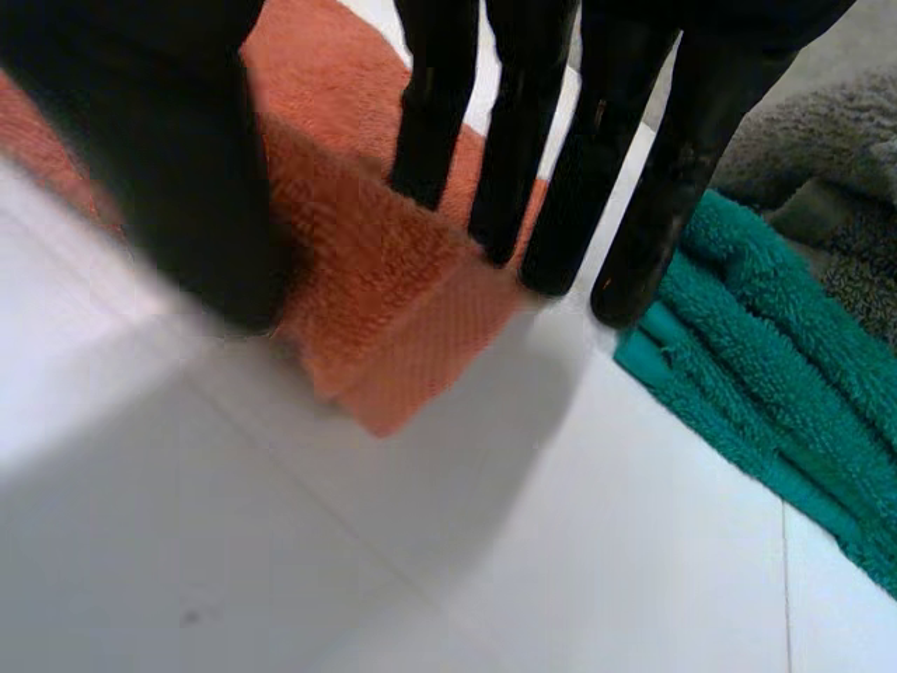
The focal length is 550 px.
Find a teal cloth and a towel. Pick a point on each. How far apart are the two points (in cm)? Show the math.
Teal cloth: at (743, 347), depth ≈ 18.2 cm
Towel: at (810, 160), depth ≈ 18.6 cm
Gap in the image plane ≈ 6.8 cm
Depth gap = 18.6 - 18.2 = 0.4 cm
Straight-line distance = √(gap in the image plane² + depth gap²) = √(6.8² + 0.4²) = 6.8 cm
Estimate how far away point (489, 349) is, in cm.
17.2
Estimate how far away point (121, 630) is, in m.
0.083
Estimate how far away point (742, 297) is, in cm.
18.2
